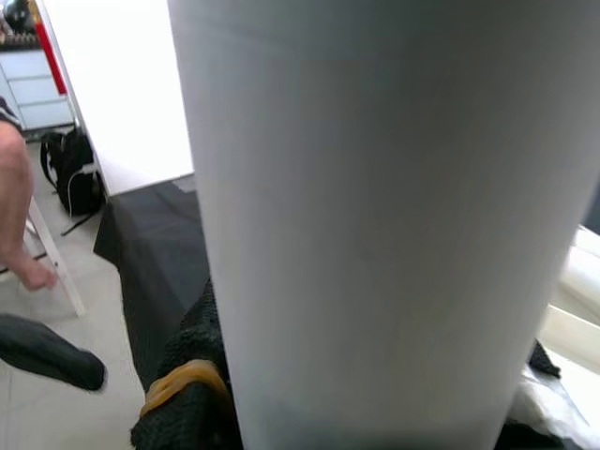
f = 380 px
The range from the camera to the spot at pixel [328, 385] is 5.7 cm.
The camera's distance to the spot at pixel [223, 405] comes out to 6.4 cm.
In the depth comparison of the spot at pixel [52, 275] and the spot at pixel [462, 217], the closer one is the spot at pixel [462, 217].
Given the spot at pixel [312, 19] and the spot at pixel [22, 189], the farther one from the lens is the spot at pixel [22, 189].
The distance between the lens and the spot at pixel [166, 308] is 39.9 cm.
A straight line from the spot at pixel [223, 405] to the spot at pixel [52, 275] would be 111.2 cm long.
